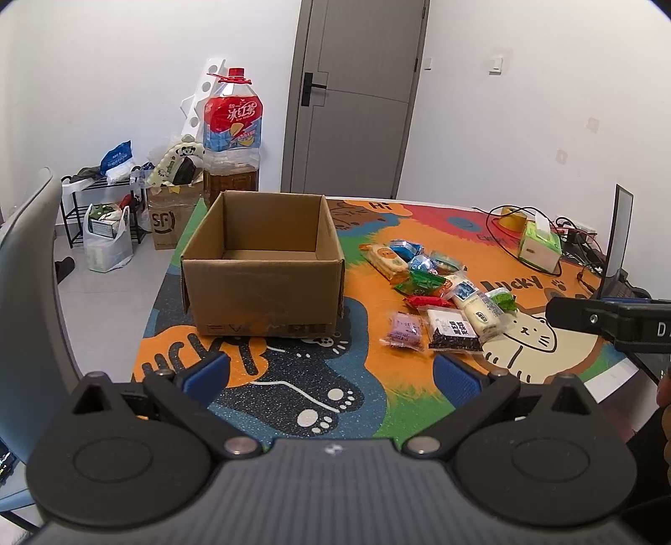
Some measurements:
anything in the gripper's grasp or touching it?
Nothing, it's empty

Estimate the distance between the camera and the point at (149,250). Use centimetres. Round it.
174

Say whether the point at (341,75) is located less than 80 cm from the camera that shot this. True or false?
false

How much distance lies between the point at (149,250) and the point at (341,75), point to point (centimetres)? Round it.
168

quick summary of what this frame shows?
A gripper with blue-padded fingers faces a table with a colourful cartoon cover, an open cardboard box and a pile of small packaged items, with a grey door behind.

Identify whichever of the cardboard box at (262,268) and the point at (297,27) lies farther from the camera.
point at (297,27)

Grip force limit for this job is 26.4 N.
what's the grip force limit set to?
26.4 N

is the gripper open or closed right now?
Open, jaws wide apart

